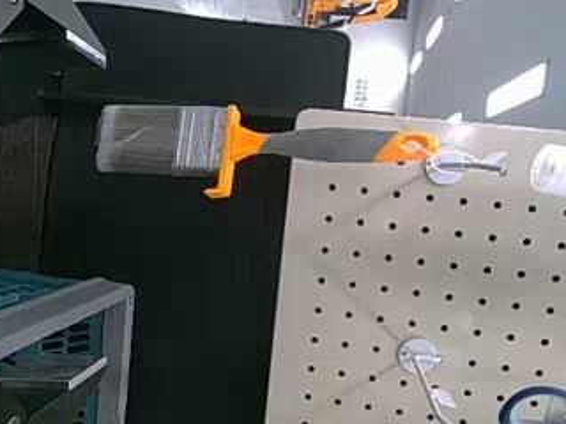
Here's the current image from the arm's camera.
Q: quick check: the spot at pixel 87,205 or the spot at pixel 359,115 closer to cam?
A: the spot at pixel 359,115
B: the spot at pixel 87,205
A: A: the spot at pixel 359,115
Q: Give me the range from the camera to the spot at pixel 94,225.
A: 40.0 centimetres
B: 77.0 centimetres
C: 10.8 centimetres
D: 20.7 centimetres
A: A: 40.0 centimetres
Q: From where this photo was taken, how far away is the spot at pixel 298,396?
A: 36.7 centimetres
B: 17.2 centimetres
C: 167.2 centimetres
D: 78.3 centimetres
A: A: 36.7 centimetres
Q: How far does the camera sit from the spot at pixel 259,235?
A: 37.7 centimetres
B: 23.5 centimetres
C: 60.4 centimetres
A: A: 37.7 centimetres
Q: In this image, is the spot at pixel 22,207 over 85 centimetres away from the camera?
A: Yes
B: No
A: B: No
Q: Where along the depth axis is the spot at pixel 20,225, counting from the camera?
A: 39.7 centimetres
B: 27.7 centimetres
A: A: 39.7 centimetres
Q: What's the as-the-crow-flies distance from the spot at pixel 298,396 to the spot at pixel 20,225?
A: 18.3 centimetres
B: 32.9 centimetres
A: B: 32.9 centimetres
